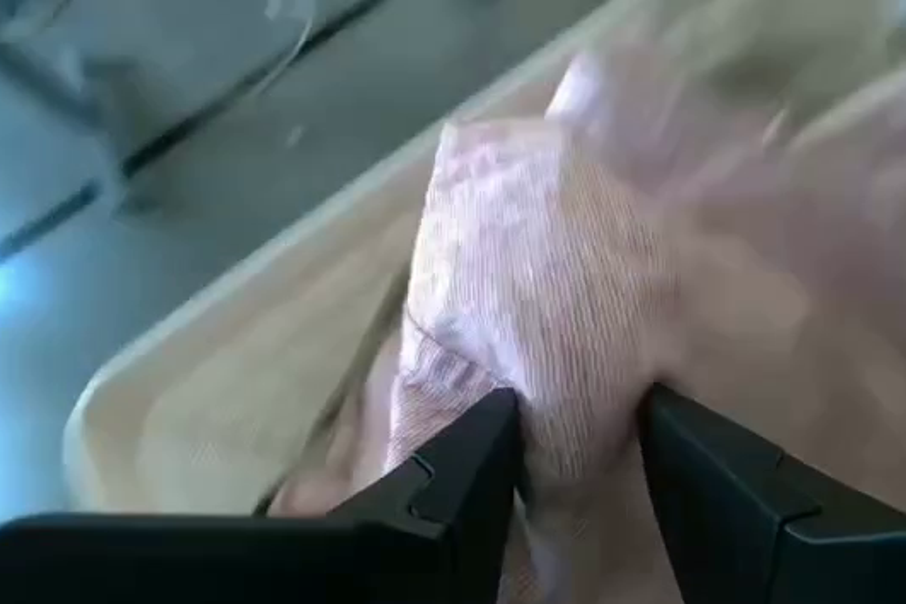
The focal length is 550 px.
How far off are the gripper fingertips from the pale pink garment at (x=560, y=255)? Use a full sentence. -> Measured from the fingertips, the pale pink garment at (x=560, y=255) is 0.031 meters away.
